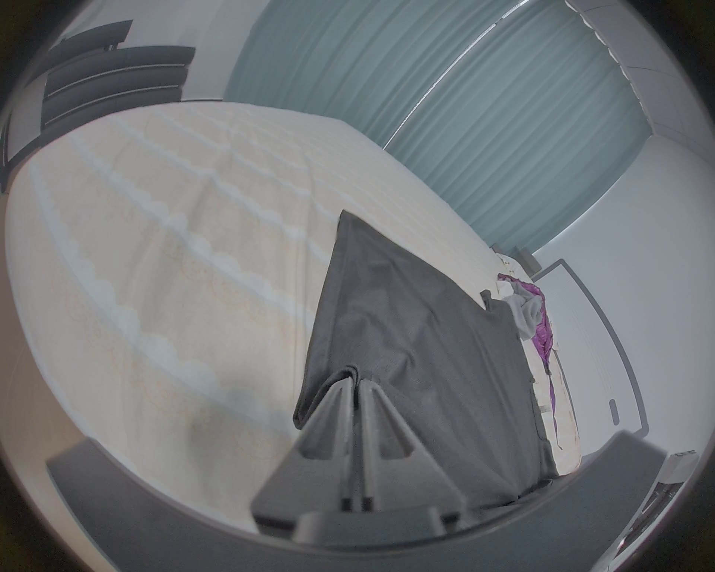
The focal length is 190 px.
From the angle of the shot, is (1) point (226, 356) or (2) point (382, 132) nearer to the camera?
(1) point (226, 356)

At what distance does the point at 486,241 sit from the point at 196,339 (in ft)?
6.794

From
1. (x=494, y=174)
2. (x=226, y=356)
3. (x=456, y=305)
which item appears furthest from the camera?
(x=494, y=174)

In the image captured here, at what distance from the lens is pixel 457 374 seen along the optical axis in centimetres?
20.3

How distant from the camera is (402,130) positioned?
1182 millimetres

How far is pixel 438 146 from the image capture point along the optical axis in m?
1.203

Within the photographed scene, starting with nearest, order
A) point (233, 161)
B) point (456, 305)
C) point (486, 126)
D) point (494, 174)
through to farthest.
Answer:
point (233, 161), point (456, 305), point (486, 126), point (494, 174)

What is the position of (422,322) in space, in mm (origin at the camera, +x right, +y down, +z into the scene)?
(76, 42, 213)

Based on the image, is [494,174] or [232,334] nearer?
[232,334]

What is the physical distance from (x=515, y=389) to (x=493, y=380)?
111mm

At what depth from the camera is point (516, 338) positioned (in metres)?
0.434

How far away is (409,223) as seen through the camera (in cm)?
40.9

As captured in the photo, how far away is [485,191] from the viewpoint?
1314 millimetres

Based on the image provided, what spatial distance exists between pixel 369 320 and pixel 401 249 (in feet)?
0.504

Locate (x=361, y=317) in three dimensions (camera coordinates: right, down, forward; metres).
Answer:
(0.004, 0.027, 0.168)

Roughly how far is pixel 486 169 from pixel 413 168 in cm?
59.5

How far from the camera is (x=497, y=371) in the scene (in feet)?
0.880

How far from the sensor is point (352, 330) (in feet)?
0.514

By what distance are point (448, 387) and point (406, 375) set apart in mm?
67

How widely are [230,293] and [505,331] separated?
539 mm

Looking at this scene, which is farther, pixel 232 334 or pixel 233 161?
pixel 233 161

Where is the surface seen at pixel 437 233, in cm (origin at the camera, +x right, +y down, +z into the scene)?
(22.5, -14.6, 50.8)

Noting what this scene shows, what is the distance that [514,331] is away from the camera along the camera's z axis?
44.0cm
